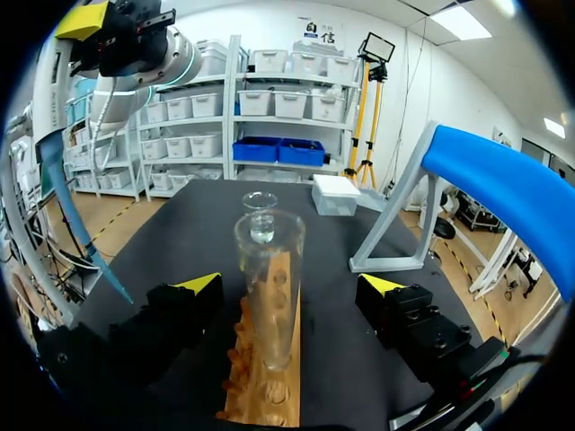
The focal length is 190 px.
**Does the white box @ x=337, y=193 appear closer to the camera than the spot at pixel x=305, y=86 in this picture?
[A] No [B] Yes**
[B]

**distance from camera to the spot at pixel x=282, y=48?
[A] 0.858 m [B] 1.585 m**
[B]

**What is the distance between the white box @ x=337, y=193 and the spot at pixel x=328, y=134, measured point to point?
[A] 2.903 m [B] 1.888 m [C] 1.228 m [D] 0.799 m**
[B]

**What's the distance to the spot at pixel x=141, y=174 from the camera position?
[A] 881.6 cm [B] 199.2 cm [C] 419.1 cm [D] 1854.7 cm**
[B]

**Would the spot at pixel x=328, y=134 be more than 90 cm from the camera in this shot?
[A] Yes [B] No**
[A]

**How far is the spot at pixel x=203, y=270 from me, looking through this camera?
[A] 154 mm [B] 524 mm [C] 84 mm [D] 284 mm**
[D]

